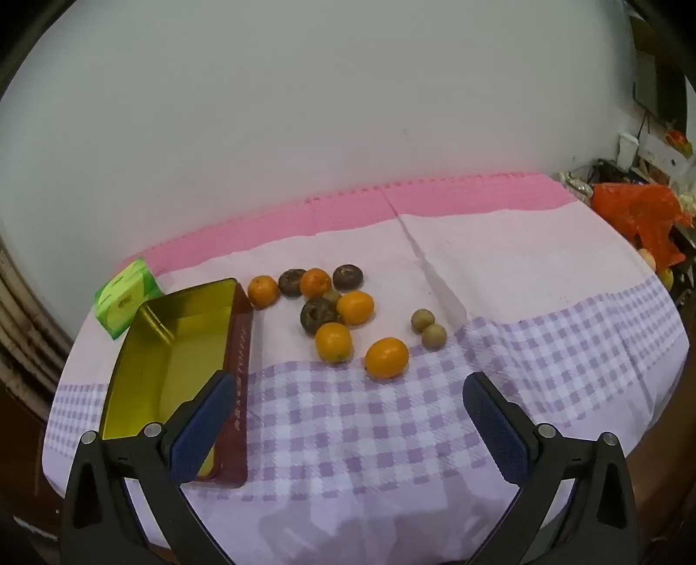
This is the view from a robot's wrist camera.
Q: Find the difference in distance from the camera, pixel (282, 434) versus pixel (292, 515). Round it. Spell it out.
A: Two inches
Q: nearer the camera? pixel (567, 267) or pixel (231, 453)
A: Pixel (231, 453)
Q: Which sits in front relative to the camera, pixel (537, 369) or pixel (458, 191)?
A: Pixel (537, 369)
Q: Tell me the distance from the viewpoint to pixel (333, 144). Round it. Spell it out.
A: Nineteen inches
